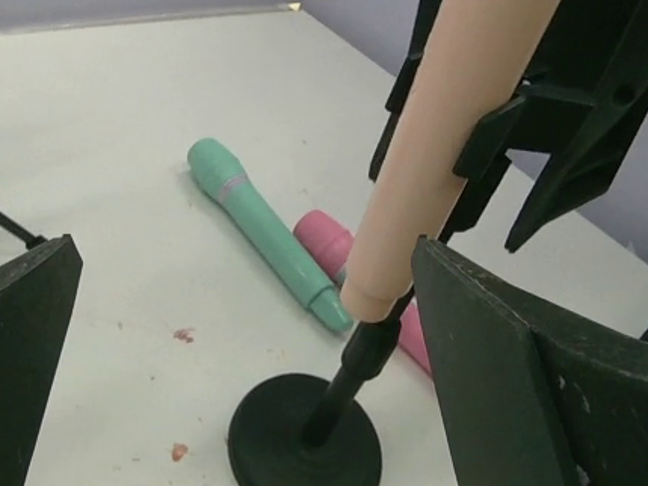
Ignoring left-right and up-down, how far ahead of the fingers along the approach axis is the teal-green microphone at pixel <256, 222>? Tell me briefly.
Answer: 235 mm along the approach axis.
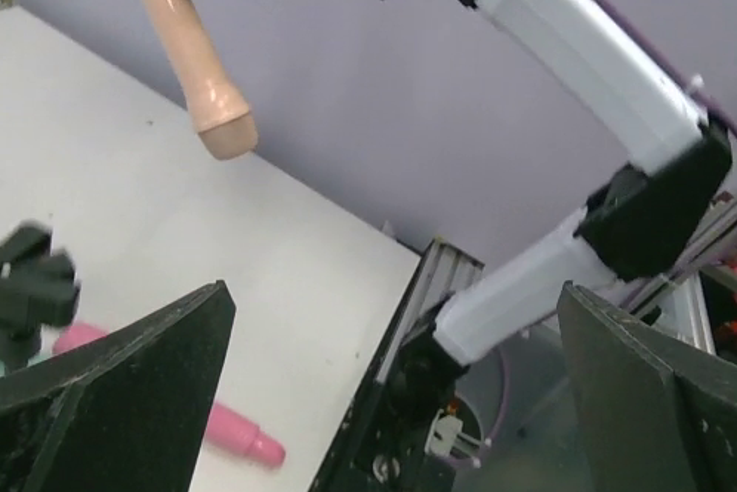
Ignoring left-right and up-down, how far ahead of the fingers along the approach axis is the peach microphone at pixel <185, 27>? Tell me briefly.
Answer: 304 mm along the approach axis.
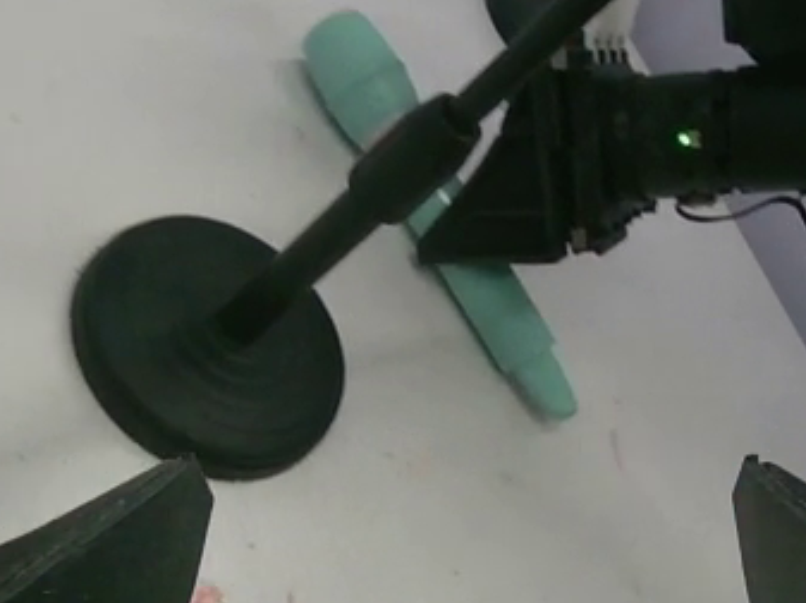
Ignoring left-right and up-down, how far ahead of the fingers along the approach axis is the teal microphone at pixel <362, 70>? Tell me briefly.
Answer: 329 mm along the approach axis.
